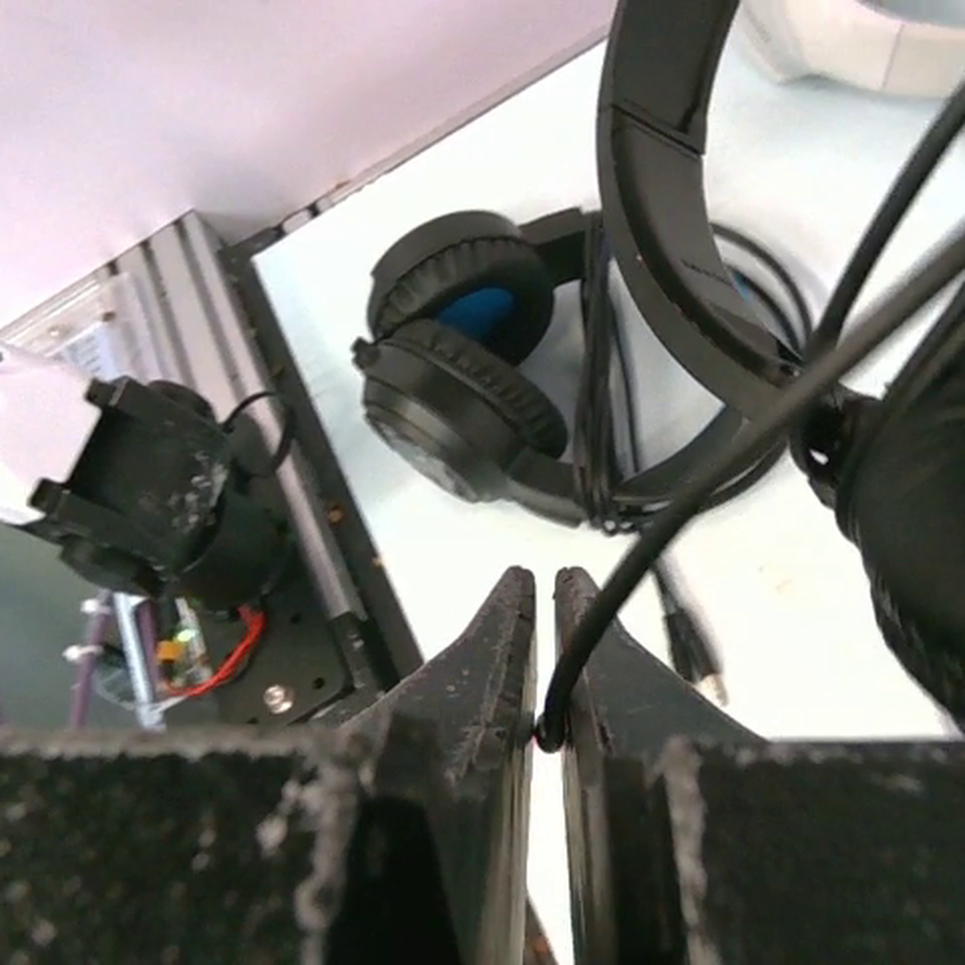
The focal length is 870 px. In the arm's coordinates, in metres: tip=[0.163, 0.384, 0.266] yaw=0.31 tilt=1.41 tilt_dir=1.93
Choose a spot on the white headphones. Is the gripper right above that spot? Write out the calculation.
White headphones: pixel (843, 41)
Going straight down, the gripper lands at: (719, 814)
Gap right in the picture ≈ 0.113 m
Gap up in the picture ≈ 0.373 m
Picture right, in the arm's axes = (cos(yaw), sin(yaw)) = (cos(0.31), sin(0.31)) = (0.952, 0.305)
Picture up, in the arm's axes = (-sin(yaw), cos(yaw)) = (-0.305, 0.952)
Move = gap right * picture right + gap up * picture up = 0.113 * (0.952, 0.305) + 0.373 * (-0.305, 0.952) = (-0.006, 0.390) m
Goal = tip + move = (0.163, 0.384) + (-0.006, 0.390) = (0.157, 0.774) m
Distance to move = sqrt((-0.006)^2 + 0.390^2) = 0.390 m
Lined up (within 0.02 m)? 0.390 >= 0.02, so no
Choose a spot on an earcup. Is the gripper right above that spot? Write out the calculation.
Earcup: pixel (423, 336)
Going straight down, the gripper lands at: (719, 814)
Gap right in the picture ≈ -0.102 m
Gap up in the picture ≈ 0.196 m
Picture right, in the arm's axes = (cos(yaw), sin(yaw)) = (cos(0.31), sin(0.31)) = (0.952, 0.305)
Picture up, in the arm's axes = (-sin(yaw), cos(yaw)) = (-0.305, 0.952)
Move = gap right * picture right + gap up * picture up = -0.102 * (0.952, 0.305) + 0.196 * (-0.305, 0.952) = (-0.157, 0.155) m
Goal = tip + move = (0.163, 0.384) + (-0.157, 0.155) = (0.006, 0.539) m
Distance to move = sqrt((-0.157)^2 + 0.155^2) = 0.221 m
Lined up (within 0.02 m)? 0.221 >= 0.02, so no
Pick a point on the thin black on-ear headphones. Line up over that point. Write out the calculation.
Thin black on-ear headphones: pixel (471, 272)
Going straight down, the gripper lands at: (719, 814)
Gap right in the picture ≈ -0.082 m
Gap up in the picture ≈ 0.234 m
Picture right, in the arm's axes = (cos(yaw), sin(yaw)) = (cos(0.31), sin(0.31)) = (0.952, 0.305)
Picture up, in the arm's axes = (-sin(yaw), cos(yaw)) = (-0.305, 0.952)
Move = gap right * picture right + gap up * picture up = -0.082 * (0.952, 0.305) + 0.234 * (-0.305, 0.952) = (-0.149, 0.198) m
Goal = tip + move = (0.163, 0.384) + (-0.149, 0.198) = (0.014, 0.582) m
Distance to move = sqrt((-0.149)^2 + 0.198^2) = 0.248 m
Lined up to begin with (within 0.02 m)? 0.248 >= 0.02, so no
